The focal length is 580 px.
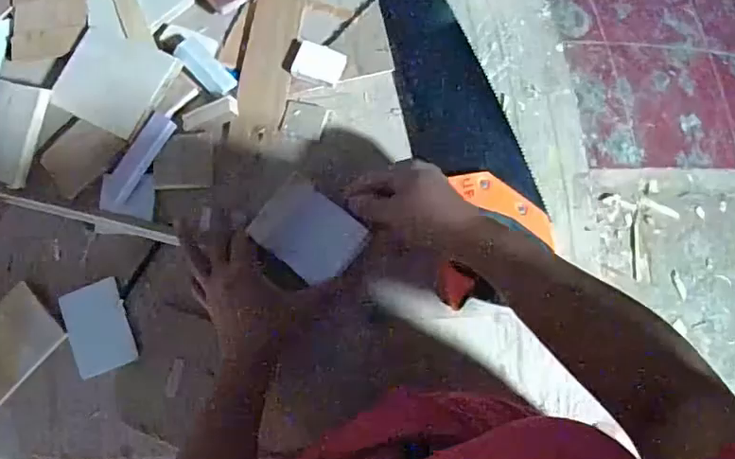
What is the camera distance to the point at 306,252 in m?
0.532

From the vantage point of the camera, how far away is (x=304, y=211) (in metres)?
0.544

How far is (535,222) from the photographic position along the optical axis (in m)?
0.548

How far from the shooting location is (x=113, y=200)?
548mm

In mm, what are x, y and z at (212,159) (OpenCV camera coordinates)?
(-147, -72, 555)

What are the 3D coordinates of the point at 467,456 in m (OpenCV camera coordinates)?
(0.061, 0.127, 0.315)

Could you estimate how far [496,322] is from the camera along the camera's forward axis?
55.5 centimetres

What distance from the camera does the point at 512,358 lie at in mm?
552

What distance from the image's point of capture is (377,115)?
582 mm

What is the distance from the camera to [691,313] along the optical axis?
1.291 metres

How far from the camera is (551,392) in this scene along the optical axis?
547mm
